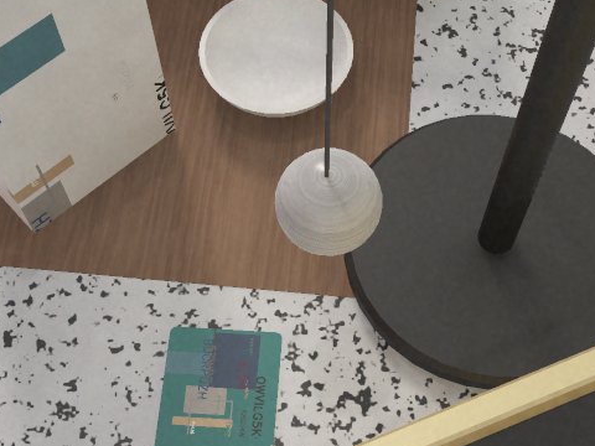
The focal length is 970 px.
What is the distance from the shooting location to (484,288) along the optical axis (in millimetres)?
461

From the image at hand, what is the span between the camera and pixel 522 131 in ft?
1.249

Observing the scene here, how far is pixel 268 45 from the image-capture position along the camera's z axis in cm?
54.2

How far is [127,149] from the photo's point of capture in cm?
50.1

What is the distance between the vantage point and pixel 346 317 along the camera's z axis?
471 millimetres

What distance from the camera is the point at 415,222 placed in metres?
0.478

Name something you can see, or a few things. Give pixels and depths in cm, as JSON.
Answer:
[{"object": "bowl", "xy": [274, 52], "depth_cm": 54.0}, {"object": "ball", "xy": [329, 202], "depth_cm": 34.1}, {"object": "card", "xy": [216, 421], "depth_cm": 44.7}, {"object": "box", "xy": [29, 27], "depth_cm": 39.0}]
